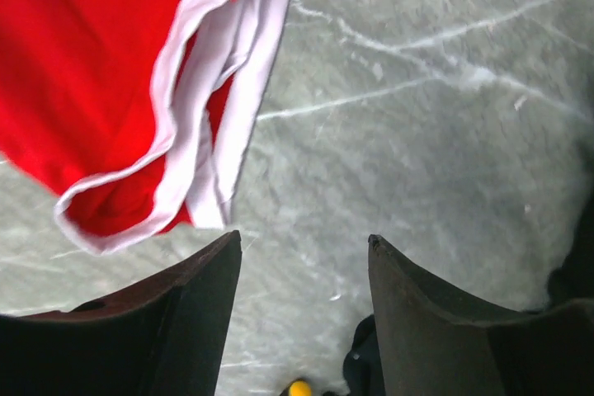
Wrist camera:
Q1. Say the gripper slides left. Does it end up farther from the red fabric at x=58, y=57?
A1. No.

Q2. The gripper won't move. Which way, right or left in this image, does the underwear at x=113, y=86 have to travel to get in line with it?
A2. Right.

Q3. gripper goes 0.04 m forward, fingertips short of the underwear at x=113, y=86?
A3. Yes.

